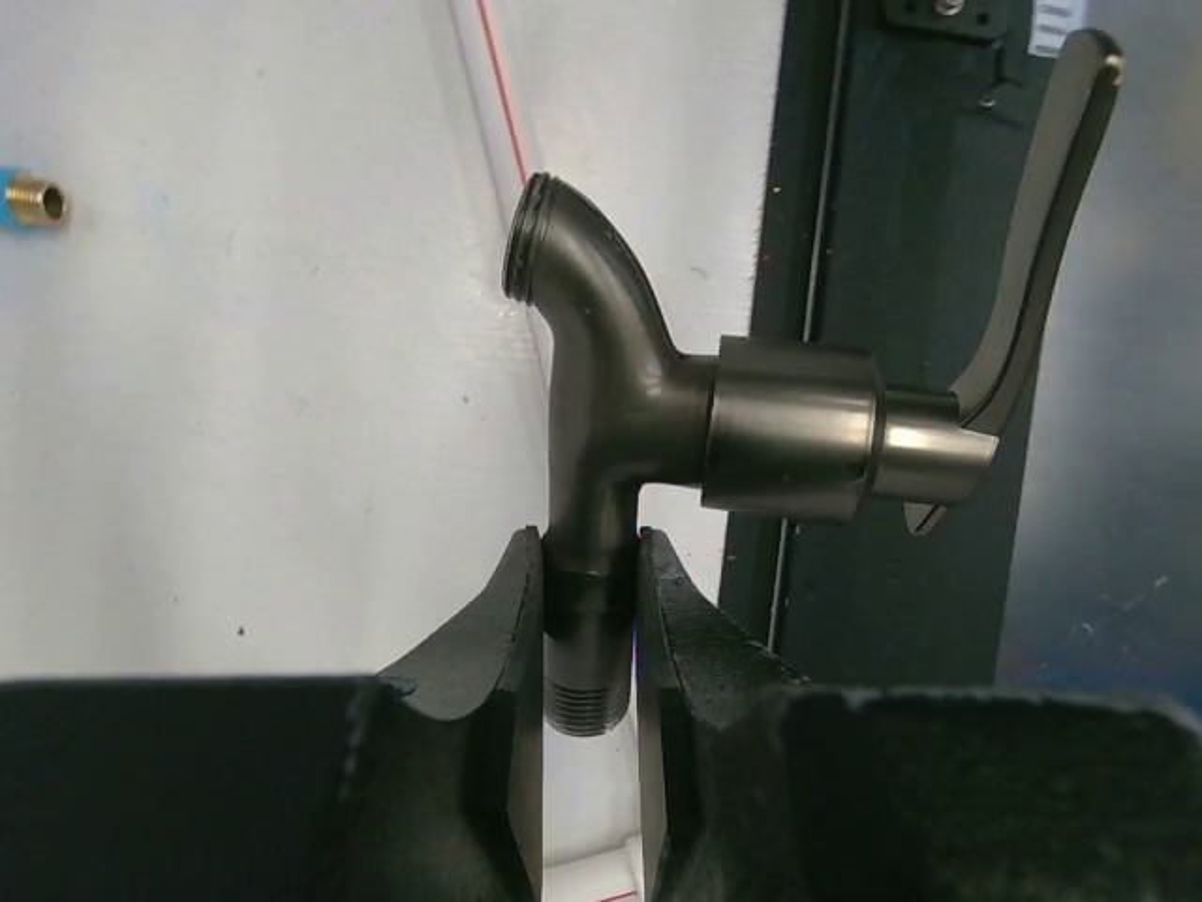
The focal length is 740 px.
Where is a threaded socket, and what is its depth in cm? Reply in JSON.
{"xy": [34, 202], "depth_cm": 33.4}
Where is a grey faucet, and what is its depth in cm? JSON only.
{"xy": [791, 431], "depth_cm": 11.2}
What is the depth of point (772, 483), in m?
0.115
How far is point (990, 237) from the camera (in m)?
0.396
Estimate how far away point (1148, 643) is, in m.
0.426
